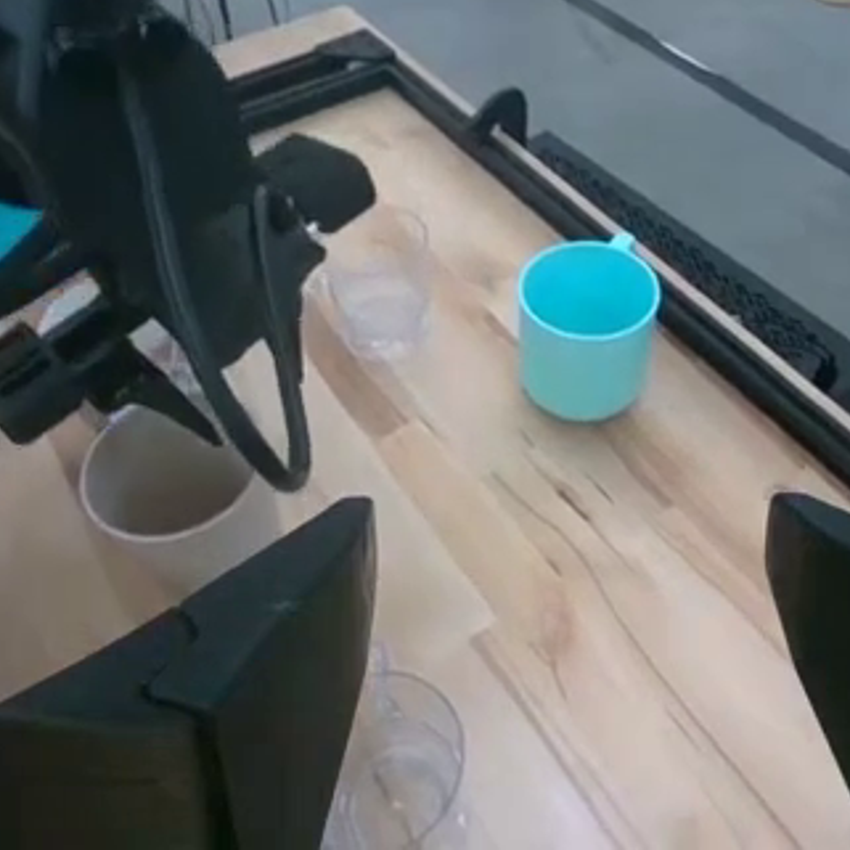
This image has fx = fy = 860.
**How far must the end effector move forward until its tips are level with the white mug at (178, 501)?
a: 30.2 cm
b: 14.3 cm**
a

**Should the TCP slide left or right to align with the white mug at (178, 501)?
a: left
b: right**
a

